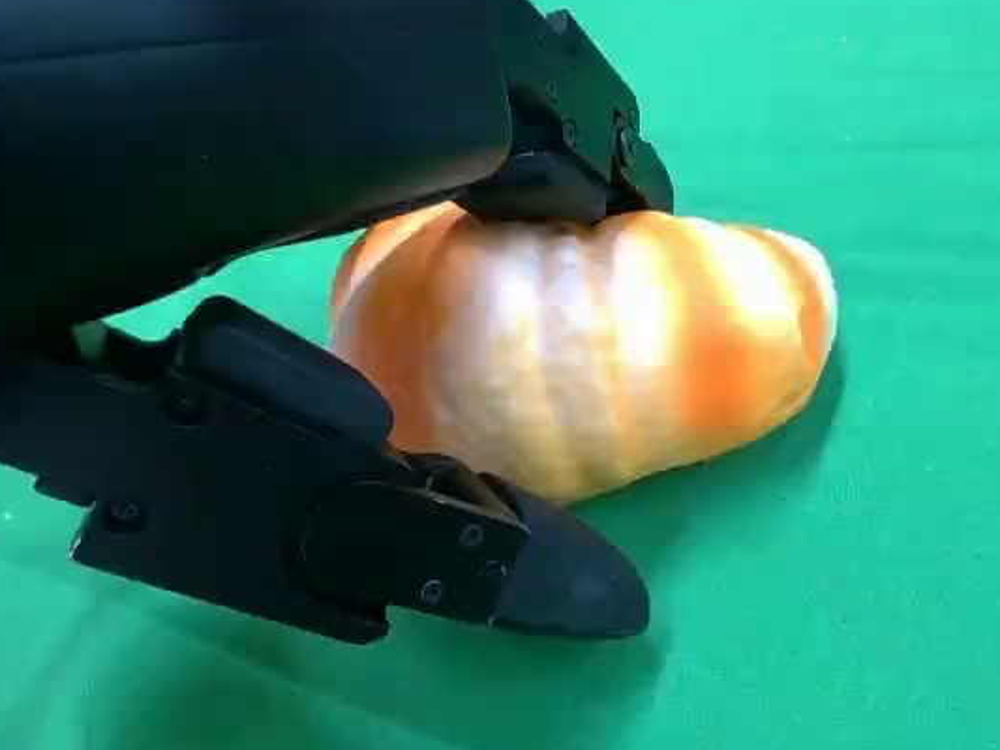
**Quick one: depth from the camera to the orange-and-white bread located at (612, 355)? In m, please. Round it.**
It's about 0.12 metres away.

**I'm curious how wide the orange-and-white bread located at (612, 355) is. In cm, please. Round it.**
Something like 5 centimetres.

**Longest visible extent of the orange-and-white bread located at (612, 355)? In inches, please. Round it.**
I'd say 4 inches.

